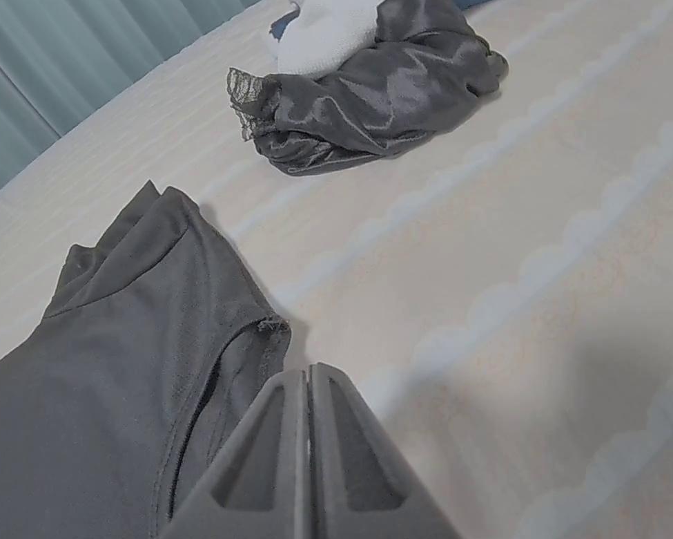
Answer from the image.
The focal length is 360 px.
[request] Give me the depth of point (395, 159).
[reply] 228 millimetres
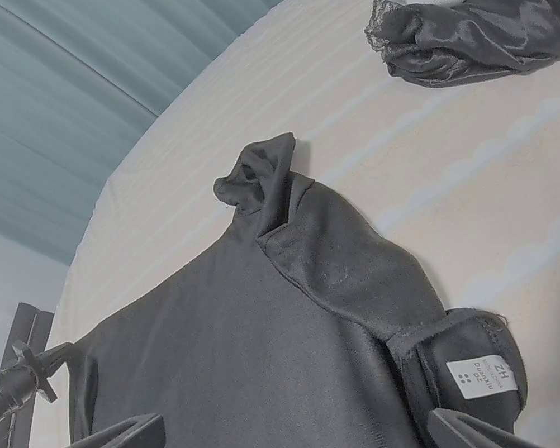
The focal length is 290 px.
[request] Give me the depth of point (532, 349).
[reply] 101 millimetres
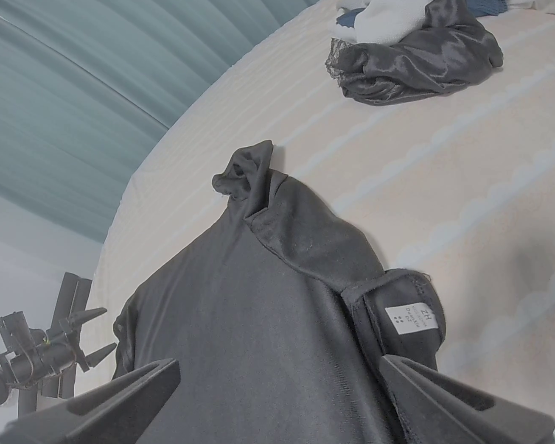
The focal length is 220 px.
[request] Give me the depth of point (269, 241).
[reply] 204 millimetres
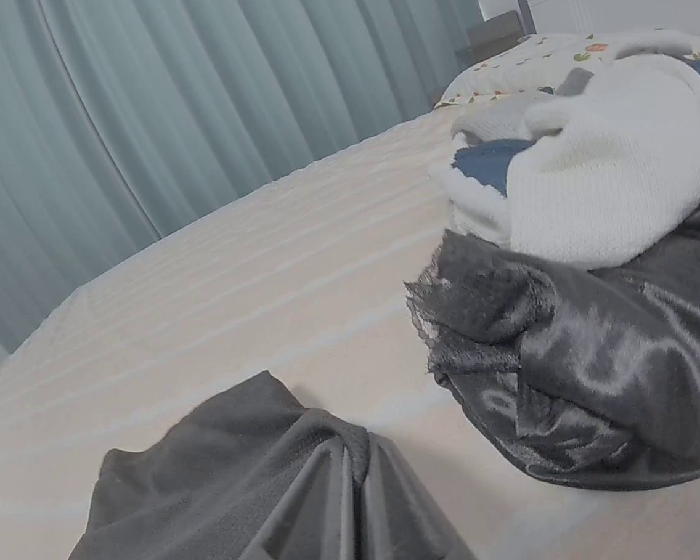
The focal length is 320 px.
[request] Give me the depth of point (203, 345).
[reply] 274 millimetres
